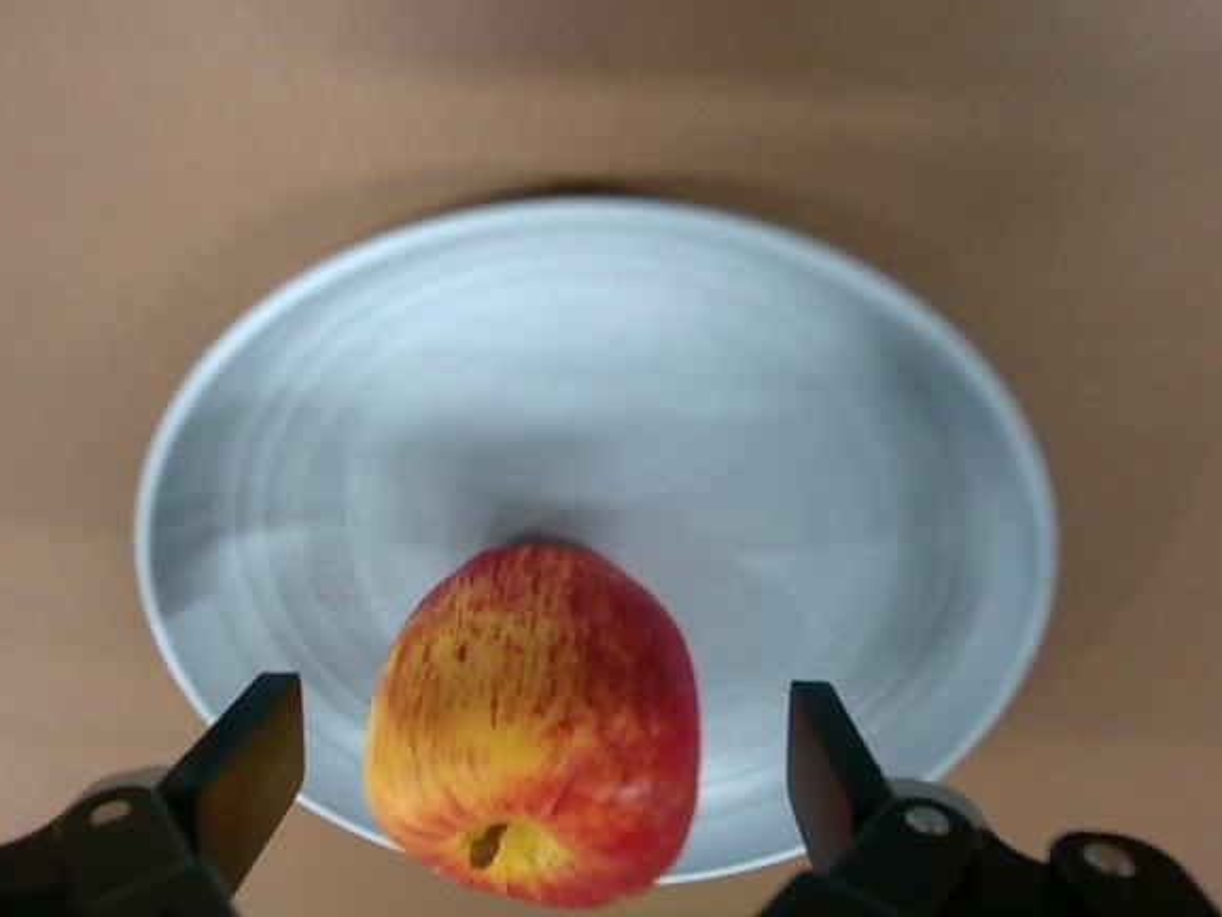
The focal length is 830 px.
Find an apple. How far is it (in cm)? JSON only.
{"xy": [529, 661], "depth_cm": 15.8}
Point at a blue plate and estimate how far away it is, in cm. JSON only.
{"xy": [614, 389], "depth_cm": 17.9}
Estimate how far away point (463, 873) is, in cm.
17.2
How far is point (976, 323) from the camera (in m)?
0.173
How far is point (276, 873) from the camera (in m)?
0.289
